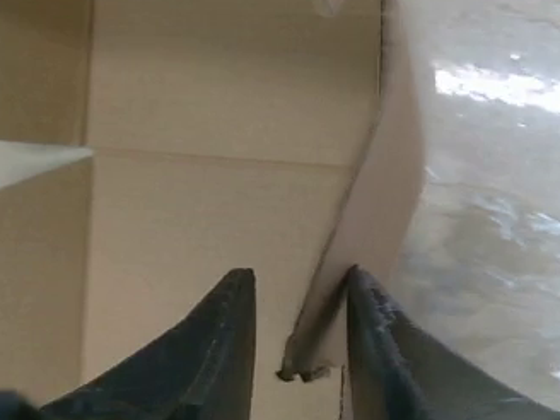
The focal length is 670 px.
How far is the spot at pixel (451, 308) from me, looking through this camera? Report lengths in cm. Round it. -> around 22 centimetres
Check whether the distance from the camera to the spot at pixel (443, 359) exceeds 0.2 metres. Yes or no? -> no
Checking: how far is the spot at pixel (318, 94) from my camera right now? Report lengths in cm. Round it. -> around 23 centimetres
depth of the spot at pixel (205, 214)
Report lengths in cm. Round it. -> around 24 centimetres
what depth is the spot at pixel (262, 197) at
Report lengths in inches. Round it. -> around 9 inches
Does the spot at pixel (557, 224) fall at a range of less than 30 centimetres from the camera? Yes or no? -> yes
